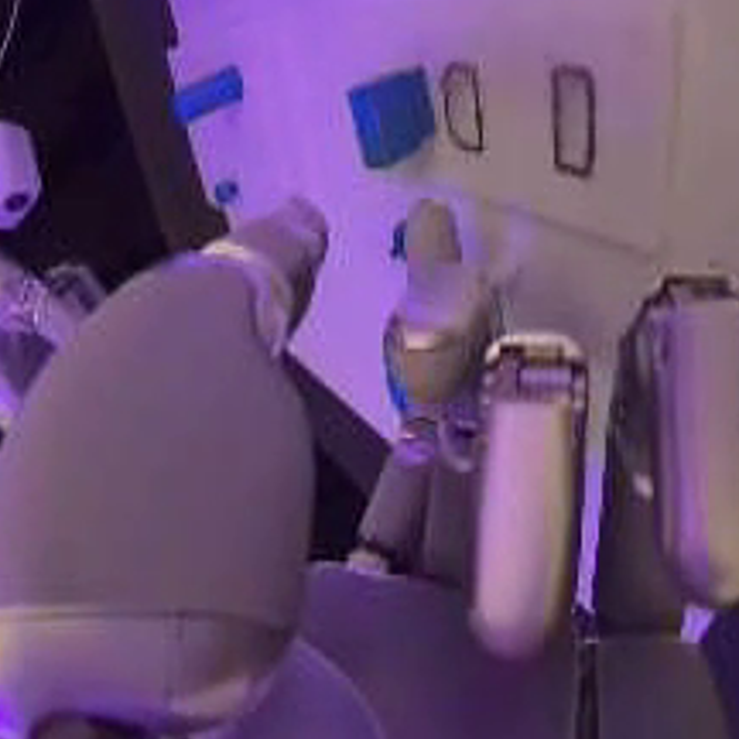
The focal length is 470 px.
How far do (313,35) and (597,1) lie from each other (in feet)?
0.406

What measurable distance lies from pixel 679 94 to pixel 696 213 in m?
0.024

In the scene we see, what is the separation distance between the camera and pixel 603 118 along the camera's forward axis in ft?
0.329

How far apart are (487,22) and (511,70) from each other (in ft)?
0.043

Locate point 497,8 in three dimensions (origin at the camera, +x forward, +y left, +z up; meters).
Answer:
(0.108, -0.036, 0.077)

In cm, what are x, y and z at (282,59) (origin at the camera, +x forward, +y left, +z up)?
(19.5, 4.0, 11.6)

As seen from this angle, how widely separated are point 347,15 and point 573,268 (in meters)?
0.110

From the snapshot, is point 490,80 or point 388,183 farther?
point 388,183

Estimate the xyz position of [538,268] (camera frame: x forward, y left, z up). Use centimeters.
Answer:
(14.8, -5.7, 2.6)

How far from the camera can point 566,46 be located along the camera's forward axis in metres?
0.098

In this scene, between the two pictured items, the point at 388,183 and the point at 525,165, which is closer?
the point at 525,165

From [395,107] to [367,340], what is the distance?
151 mm

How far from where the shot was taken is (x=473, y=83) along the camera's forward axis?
0.125 m

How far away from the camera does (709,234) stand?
0.096 m

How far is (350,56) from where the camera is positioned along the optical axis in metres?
0.161

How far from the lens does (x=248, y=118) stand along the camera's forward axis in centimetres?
24.3

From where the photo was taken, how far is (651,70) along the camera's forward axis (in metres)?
0.086

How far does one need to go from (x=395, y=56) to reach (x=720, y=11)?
104 millimetres

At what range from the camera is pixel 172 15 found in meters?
0.292

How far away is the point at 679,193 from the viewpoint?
0.098 m
